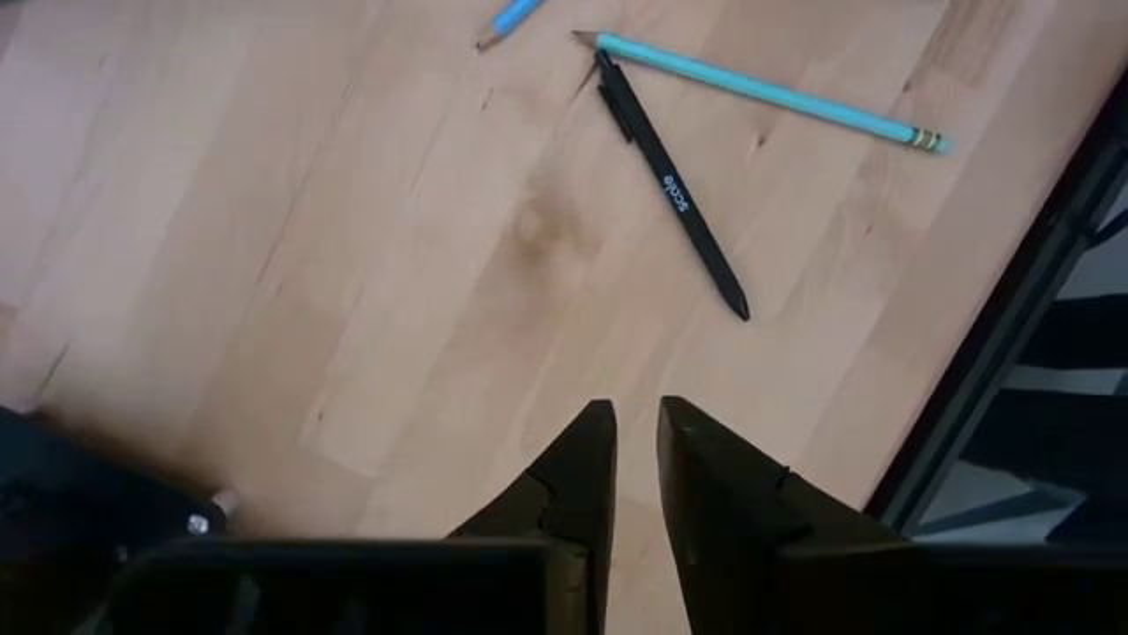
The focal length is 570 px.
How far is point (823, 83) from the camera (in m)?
0.28
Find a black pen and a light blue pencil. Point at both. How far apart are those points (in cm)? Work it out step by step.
Black pen: at (624, 106), depth ≈ 26.8 cm
Light blue pencil: at (637, 52), depth ≈ 26.6 cm
Gap across the image ≈ 2.6 cm
Depth gap = 26.8 − 26.6 = 0.2 cm
Total distance = √(gap across the image² + depth gap²) = √(2.6² + 0.2²) = 2.6 cm
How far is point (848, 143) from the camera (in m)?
0.28
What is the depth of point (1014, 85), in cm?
27.9
